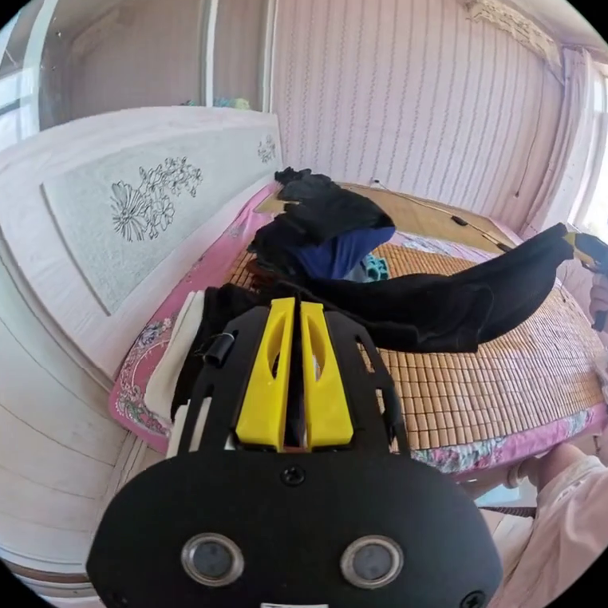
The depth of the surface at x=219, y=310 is 47 cm.
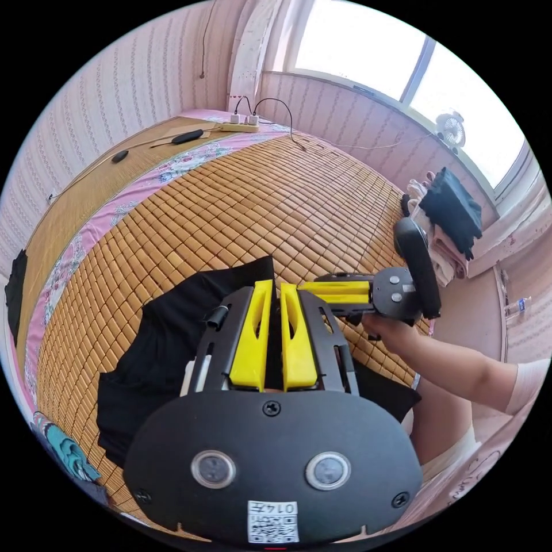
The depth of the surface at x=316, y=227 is 42 cm.
